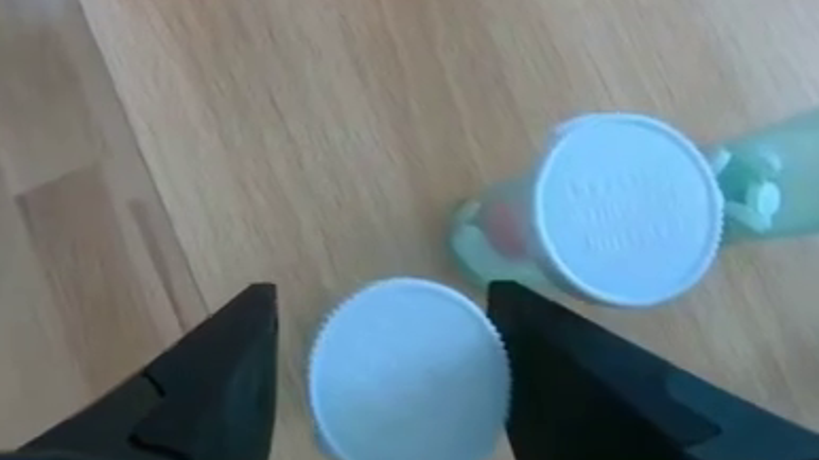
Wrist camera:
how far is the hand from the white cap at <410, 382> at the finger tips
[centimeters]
Right now, the white cap at <410, 382> is 2.3 centimeters from the gripper tips.
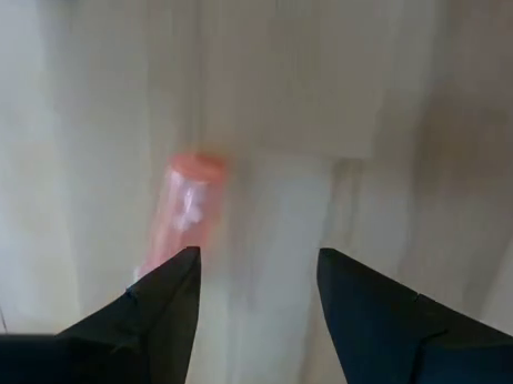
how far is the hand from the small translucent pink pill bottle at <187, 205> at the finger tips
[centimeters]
Right now, the small translucent pink pill bottle at <187, 205> is 5.3 centimeters from the gripper tips.
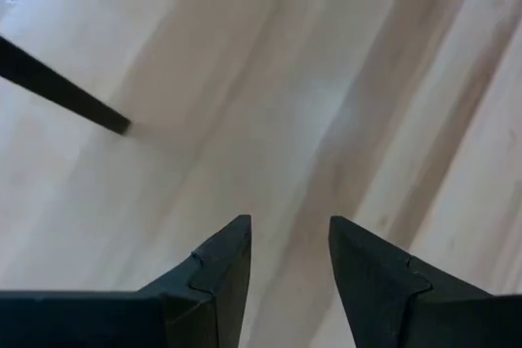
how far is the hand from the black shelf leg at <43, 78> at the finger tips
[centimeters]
Right now, the black shelf leg at <43, 78> is 10.6 centimeters from the gripper tips.
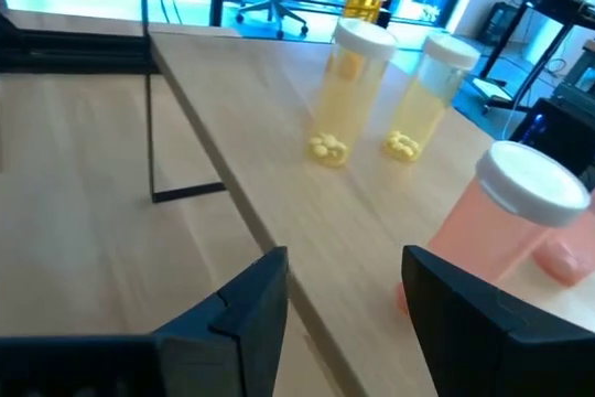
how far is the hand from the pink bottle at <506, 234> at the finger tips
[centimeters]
Right now, the pink bottle at <506, 234> is 4.3 centimeters from the gripper tips.
